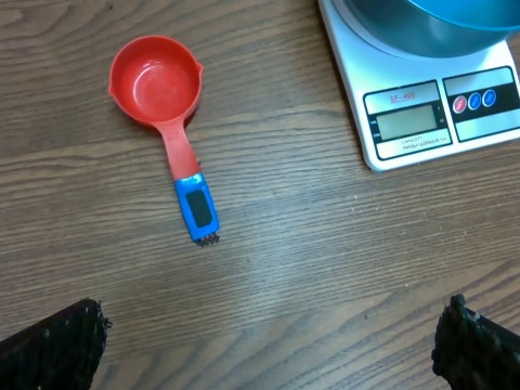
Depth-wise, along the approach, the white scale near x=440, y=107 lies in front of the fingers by 22.2 cm.
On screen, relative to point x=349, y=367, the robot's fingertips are higher.
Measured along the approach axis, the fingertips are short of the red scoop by 21.8 cm.
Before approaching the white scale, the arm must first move 13.6 cm to the right and 1.0 cm up.
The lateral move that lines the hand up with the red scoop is 9.3 cm to the left.
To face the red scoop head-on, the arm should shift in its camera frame up.
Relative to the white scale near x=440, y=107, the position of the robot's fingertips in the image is lower.
